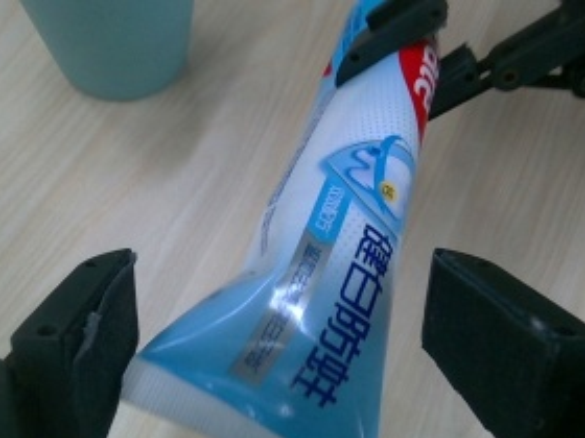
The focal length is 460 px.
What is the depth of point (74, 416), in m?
0.07
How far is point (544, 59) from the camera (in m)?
0.14
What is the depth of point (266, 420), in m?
0.09
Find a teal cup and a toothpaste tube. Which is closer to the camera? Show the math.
Teal cup: at (118, 40), depth ≈ 19.0 cm
Toothpaste tube: at (260, 370), depth ≈ 9.0 cm
Comparison: 9.0 < 19.0
Closer: toothpaste tube
